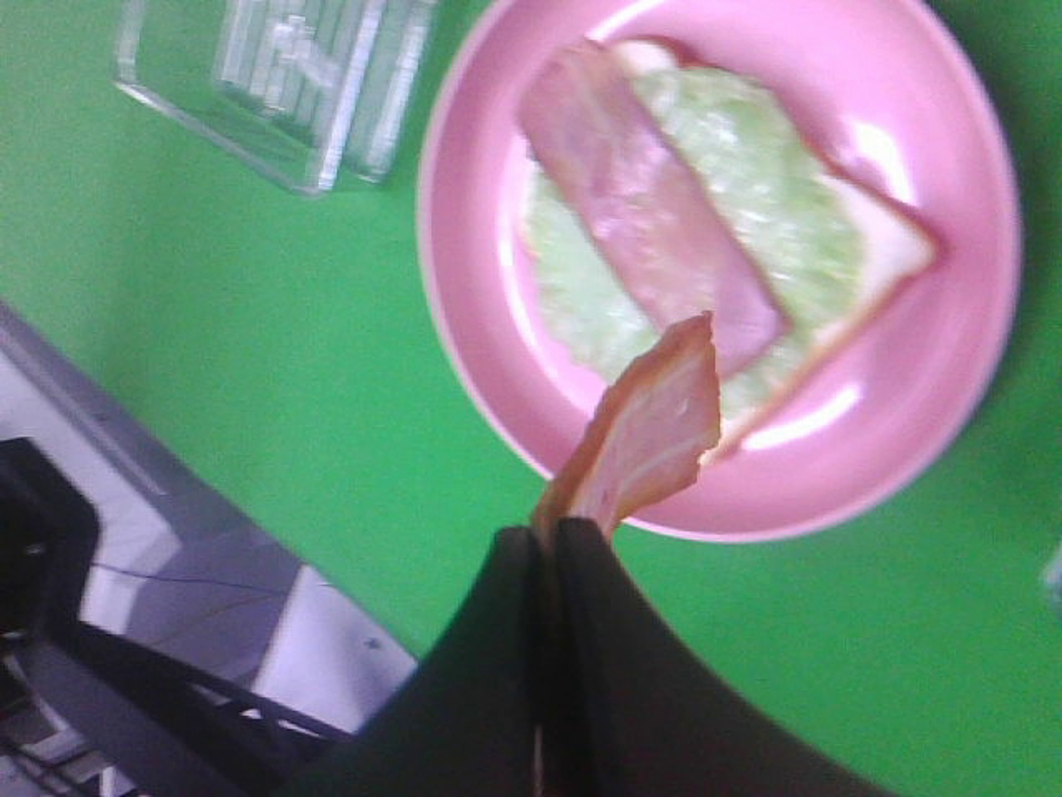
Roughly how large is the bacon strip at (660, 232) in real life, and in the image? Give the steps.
Real size ≈ 12.9 cm
Edges: (547, 65), (748, 361)
Size in pixels = sqrt((748 - 547)^2 + (361 - 65)^2) = 358 px
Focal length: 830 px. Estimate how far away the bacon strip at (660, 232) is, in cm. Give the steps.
Depth = focal length * real size / size in pixels = 830 * 12.9 / 358 = 29.9 cm
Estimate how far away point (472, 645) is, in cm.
8.5
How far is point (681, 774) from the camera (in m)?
0.062
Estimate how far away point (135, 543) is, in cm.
81.3
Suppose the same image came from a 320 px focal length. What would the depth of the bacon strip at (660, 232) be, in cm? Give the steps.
Depth = focal length * real size / size in pixels = 320 * 12.9 / 358 = 11.5 cm
